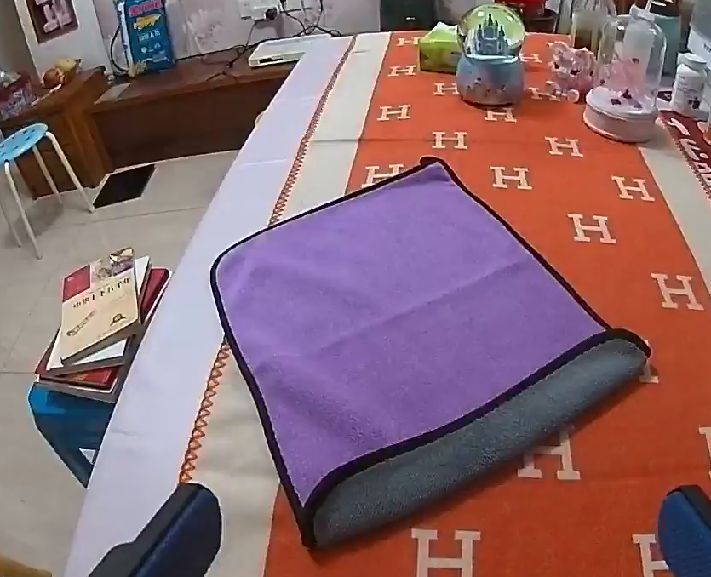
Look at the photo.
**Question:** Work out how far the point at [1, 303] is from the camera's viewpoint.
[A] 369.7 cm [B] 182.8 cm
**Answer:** [B]

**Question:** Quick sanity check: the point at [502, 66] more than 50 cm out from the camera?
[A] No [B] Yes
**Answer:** [B]

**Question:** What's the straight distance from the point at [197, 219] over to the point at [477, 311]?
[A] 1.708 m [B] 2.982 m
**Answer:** [A]

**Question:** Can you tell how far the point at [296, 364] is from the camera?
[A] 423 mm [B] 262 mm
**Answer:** [A]

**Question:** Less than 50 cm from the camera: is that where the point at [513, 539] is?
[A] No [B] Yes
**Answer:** [B]

